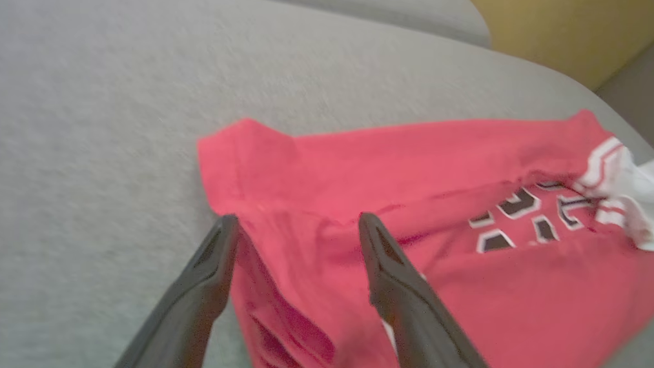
- Tell me which of the garment located at (432, 164) and the surface at (250, 314) is more distant from the lens.
- My answer is the garment located at (432, 164).
- Let me know how far beyond the surface at (44, 303) the surface at (369, 97) sits along the viewing direction.
- Roughly 144 mm.
- Along the viewing direction, how far away is the surface at (325, 260)?
- About 137 mm.
- So how far away from us is the surface at (345, 11) in this picture?
- Roughly 507 mm from the viewpoint.
- Estimate, in the real 3D scene, the distance from the garment located at (432, 164) to the surface at (440, 20).
- Close to 492 mm.
- From the camera's point of view, is the surface at (611, 309) more than 100 mm away?
- yes
- Give me the range from the camera to the surface at (440, 20).
- About 589 mm from the camera.
